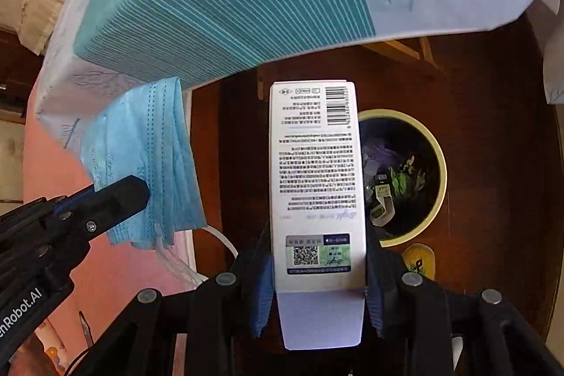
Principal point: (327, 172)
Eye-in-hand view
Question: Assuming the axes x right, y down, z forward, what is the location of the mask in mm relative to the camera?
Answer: -89, 4, 125

